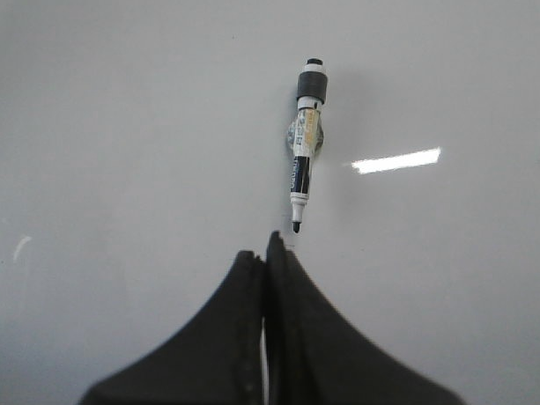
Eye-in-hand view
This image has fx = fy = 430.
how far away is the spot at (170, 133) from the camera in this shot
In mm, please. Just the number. 363
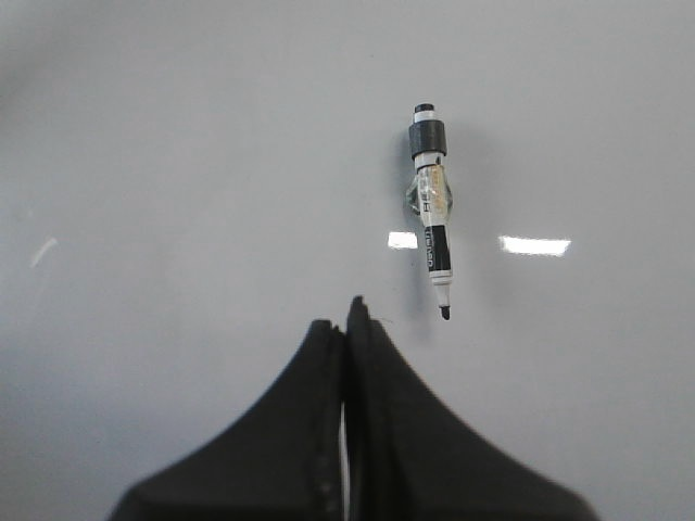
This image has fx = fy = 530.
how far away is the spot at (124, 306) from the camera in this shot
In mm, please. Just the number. 355
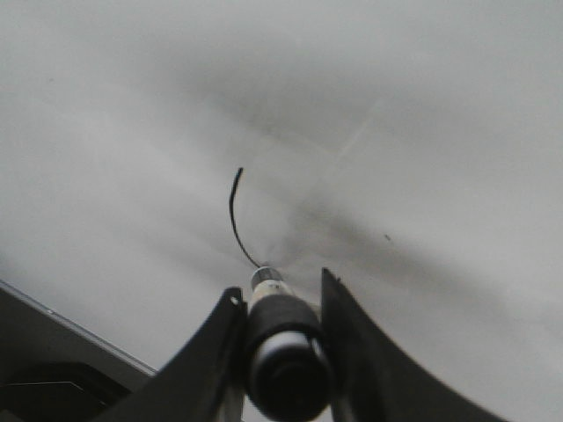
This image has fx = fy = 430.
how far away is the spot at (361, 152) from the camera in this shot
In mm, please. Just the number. 157
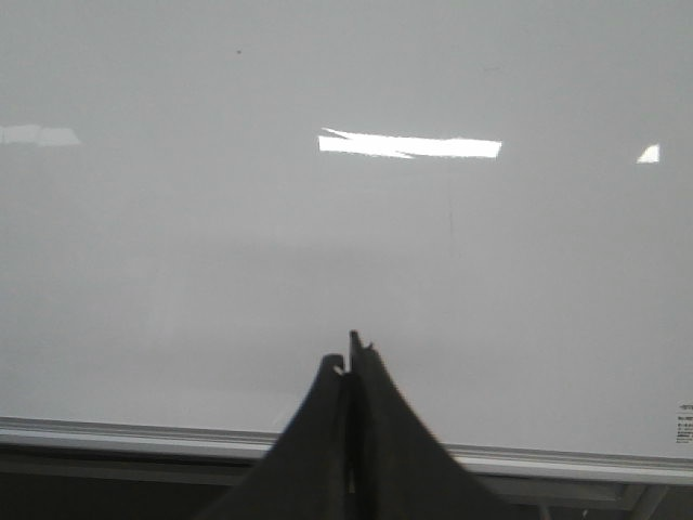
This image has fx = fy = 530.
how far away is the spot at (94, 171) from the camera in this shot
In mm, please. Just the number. 353
